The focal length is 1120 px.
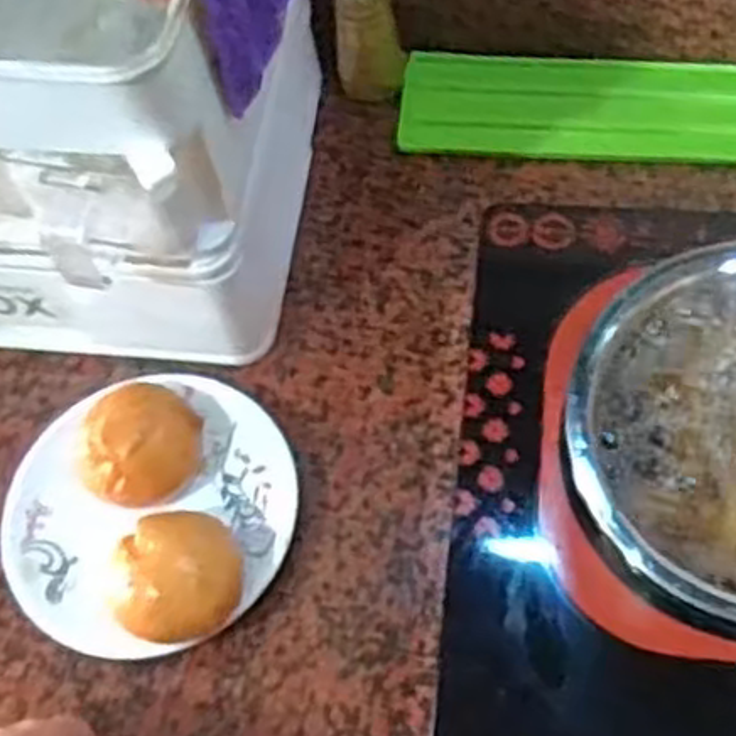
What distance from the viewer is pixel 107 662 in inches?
23.60

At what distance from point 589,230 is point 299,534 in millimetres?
248

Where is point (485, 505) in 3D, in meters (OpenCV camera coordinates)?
(0.063, 0.072, 0.596)

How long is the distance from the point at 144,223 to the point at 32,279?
98mm

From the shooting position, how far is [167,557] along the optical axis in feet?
1.850

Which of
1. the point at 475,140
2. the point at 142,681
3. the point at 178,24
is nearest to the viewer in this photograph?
the point at 178,24

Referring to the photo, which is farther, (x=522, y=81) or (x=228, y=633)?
(x=522, y=81)

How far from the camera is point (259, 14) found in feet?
1.758

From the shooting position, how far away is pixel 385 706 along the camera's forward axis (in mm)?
578

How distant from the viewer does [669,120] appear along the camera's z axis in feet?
2.357

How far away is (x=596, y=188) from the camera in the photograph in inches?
28.16

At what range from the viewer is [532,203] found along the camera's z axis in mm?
711

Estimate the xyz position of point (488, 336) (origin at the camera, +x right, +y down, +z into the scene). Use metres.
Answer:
(0.070, -0.019, 0.645)

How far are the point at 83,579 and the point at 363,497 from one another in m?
0.156

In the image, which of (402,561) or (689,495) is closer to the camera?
(689,495)

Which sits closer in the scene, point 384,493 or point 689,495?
point 689,495

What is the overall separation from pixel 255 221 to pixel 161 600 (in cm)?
21.9

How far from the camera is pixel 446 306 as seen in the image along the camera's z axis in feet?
2.239

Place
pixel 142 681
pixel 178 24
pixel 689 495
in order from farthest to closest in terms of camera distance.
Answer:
pixel 142 681 → pixel 689 495 → pixel 178 24

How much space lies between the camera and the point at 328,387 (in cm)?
66.2

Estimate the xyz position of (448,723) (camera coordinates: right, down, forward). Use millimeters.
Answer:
(39, 170, 547)

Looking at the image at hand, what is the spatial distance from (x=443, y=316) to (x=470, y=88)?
16.9 centimetres

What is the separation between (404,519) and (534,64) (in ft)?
1.056
